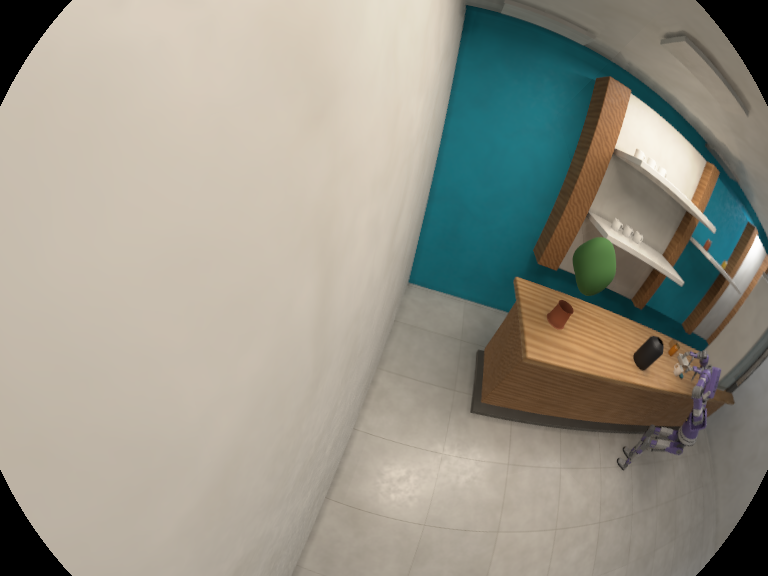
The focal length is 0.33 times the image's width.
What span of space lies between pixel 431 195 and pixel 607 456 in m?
3.350

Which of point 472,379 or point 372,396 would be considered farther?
point 472,379

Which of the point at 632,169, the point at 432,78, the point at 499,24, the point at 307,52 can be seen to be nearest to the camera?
the point at 307,52

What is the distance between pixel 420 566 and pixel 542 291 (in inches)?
89.12

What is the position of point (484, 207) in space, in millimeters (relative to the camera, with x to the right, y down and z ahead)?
(964, -772, 2245)

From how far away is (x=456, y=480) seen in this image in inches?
59.36

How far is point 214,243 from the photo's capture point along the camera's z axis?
0.165m

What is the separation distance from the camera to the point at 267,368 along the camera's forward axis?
0.985 ft

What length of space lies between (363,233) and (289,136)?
1.210 ft

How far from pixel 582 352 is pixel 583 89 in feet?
6.988

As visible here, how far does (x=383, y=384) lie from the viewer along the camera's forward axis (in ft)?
6.868

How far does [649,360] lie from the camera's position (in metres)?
1.150

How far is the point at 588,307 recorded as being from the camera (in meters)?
1.704

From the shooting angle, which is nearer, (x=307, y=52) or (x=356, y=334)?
(x=307, y=52)

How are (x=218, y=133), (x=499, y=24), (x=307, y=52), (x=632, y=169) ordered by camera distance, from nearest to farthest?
(x=218, y=133), (x=307, y=52), (x=499, y=24), (x=632, y=169)

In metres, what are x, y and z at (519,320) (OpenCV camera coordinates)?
(0.916, 0.220, 1.557)

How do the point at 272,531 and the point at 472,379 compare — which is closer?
the point at 272,531

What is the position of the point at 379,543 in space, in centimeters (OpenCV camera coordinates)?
(-3.0, 172.7, 111.5)

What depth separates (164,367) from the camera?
13.3cm

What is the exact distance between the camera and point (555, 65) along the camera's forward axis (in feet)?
3.861

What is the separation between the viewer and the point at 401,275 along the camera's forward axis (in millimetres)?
1895

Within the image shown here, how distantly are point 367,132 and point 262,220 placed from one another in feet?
0.924

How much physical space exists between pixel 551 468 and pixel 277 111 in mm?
2723
